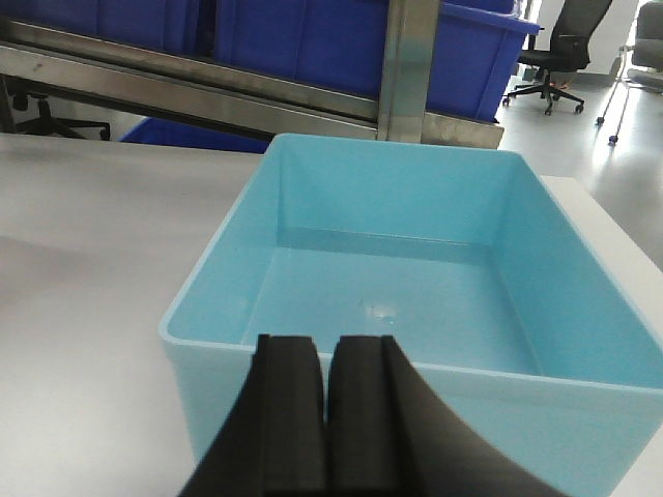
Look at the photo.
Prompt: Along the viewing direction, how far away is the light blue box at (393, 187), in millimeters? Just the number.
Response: 523

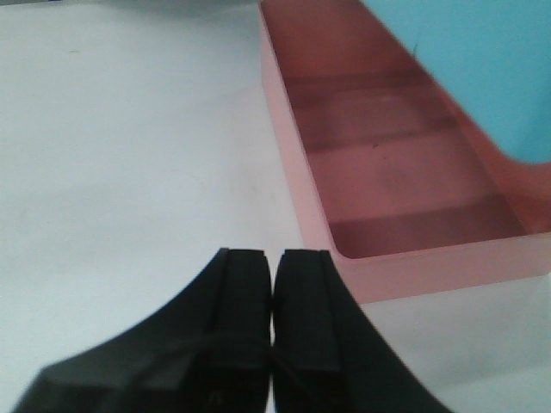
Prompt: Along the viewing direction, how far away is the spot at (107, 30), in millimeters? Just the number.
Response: 544

